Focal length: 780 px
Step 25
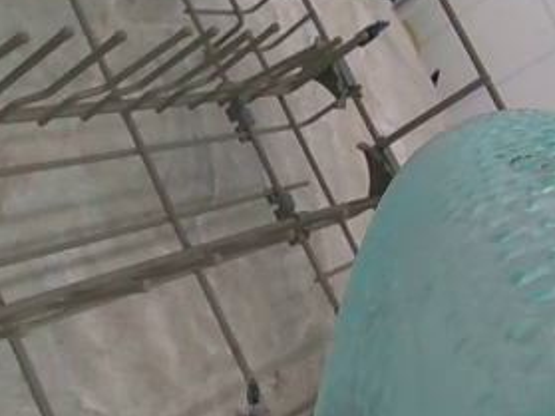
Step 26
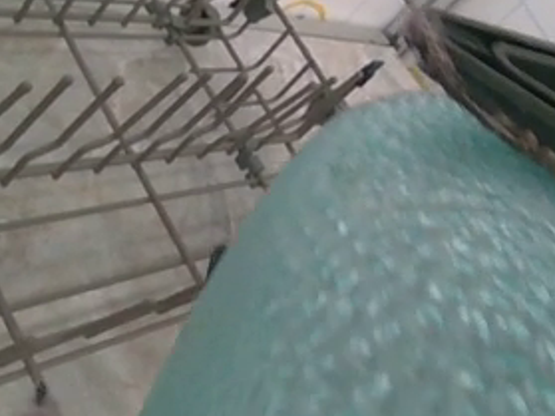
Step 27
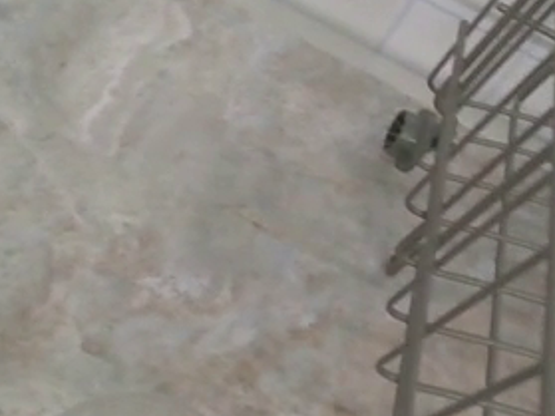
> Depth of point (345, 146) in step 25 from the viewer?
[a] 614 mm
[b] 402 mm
[a]
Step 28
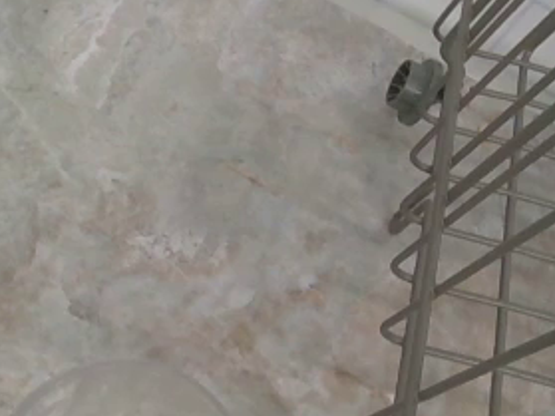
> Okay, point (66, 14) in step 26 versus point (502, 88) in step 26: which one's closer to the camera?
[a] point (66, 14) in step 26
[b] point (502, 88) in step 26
[b]
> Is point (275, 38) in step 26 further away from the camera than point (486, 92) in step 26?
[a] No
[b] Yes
[b]
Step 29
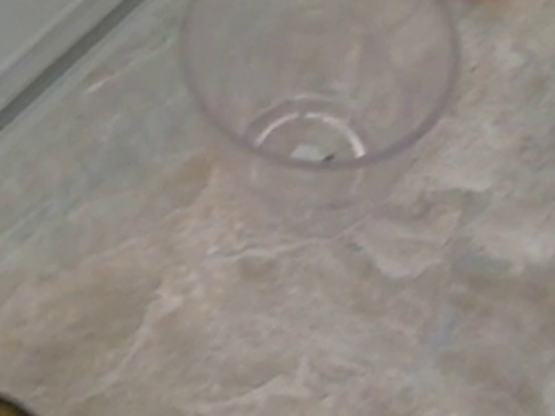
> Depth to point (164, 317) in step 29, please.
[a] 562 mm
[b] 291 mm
[b]
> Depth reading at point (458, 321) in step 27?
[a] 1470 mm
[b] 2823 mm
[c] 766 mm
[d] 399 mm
[d]
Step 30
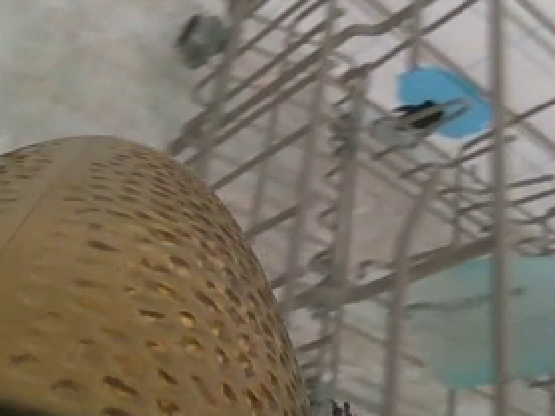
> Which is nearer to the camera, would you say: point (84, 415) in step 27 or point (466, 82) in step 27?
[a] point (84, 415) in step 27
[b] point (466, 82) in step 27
[a]
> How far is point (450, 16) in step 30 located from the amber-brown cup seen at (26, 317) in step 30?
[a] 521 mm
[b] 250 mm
[a]
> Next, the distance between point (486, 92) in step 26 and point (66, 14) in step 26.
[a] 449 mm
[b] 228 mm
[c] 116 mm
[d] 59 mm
[a]
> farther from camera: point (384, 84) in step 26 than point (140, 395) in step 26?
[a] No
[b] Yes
[b]
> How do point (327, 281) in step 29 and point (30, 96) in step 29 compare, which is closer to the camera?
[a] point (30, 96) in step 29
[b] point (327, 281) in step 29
[b]
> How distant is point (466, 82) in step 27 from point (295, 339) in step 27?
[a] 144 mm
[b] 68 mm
[a]
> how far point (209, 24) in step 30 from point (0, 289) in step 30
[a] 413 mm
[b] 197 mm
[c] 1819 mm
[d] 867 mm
[a]
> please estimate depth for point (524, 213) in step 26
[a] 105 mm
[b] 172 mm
[a]
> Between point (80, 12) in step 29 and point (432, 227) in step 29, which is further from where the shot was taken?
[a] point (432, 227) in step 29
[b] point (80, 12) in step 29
[b]
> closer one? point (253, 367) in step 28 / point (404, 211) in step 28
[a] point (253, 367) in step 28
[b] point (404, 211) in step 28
[a]
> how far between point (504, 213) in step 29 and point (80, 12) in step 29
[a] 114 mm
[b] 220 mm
[b]
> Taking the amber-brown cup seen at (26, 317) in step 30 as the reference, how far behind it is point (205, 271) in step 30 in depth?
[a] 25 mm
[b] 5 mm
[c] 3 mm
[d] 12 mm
[a]
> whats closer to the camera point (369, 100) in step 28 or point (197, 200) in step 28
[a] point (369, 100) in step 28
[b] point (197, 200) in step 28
[b]
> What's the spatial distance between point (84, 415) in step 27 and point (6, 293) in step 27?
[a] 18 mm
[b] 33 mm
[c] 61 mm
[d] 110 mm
[c]
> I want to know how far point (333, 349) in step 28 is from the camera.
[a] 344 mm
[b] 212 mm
[a]
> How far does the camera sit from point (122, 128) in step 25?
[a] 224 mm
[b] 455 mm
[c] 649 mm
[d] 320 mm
[b]
